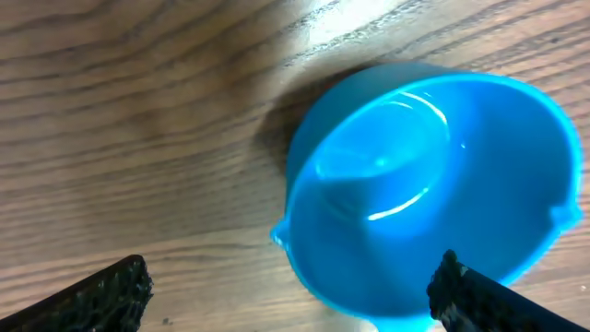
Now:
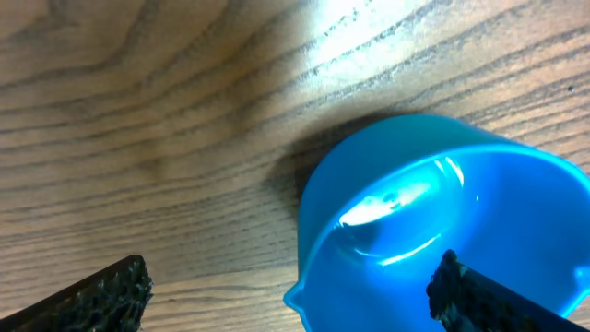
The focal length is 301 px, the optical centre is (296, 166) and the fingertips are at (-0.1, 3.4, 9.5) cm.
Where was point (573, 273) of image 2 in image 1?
[548, 212]
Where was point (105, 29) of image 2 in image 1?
out of view
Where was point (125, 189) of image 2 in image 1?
[119, 144]
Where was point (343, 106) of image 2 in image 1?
[330, 58]
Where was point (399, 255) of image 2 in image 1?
[387, 211]
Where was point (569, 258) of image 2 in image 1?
[543, 199]
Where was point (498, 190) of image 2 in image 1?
[480, 131]
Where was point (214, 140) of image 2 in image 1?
[204, 93]
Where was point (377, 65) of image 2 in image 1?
[363, 16]
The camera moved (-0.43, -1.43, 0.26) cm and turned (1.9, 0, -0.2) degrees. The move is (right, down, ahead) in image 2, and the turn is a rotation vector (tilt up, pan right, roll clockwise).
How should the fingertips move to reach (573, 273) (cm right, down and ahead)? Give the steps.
Same point in image 1: (548, 212)
Lens distortion: small
With the camera's turn undone = (548, 212) rotated by (-1.9, 0, 0.2) degrees = (549, 223)
Parallax in y = 223 - 273 = -50 px
Pixels from centre = 223 - 166 = 57 px
Depth = (focal length × move down - pixels from centre × move ahead) / parallax = (301 × (-1.43) - 57 × 0.26) / (-50) = (-430.43 - 14.82) / (-50) = -445.25 / (-50) = 8.9 cm
Right of the camera = (x - centre x) × depth / focal length = (573 - 296) × 8.9 / 301 = 8.2 cm
Down from the camera = (y - centre y) × depth / focal length = (273 - 166) × 8.9 / 301 = 3.2 cm
Offset = (right, down, depth) - fingertips = (8.2, 3.2, 8.9) - (-0.1, 3.4, 9.5) = (8.3, -0.2, -0.6) cm
Between the fingers? no
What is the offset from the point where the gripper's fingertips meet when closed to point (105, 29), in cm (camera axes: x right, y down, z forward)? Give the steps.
Same point in image 1: out of view, so can't triangulate
Estimated depth ≈ 9.3 cm
Right of the camera = (x - centre x) × depth / focal length = (105 - 296) × 9.3 / 301 = -5.9 cm
Down from the camera = (y - centre y) × depth / focal length = (29 - 166) × 9.3 / 301 = -4.2 cm
Offset = (right, down, depth) - fingertips = (-5.9, -4.2, 9.3) - (-0.1, 3.4, 9.5) = (-5.8, -7.6, -0.2) cm
Between the fingers? no
